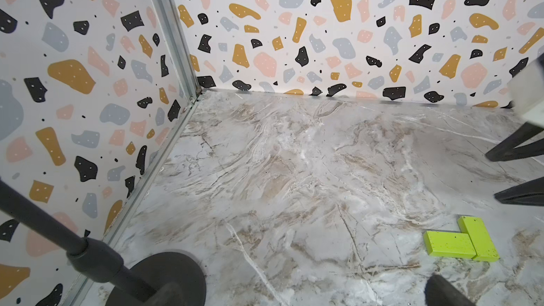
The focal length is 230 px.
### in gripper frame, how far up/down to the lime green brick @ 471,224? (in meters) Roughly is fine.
Down by 0.15 meters.

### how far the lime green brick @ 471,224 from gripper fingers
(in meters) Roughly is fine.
0.36 meters.

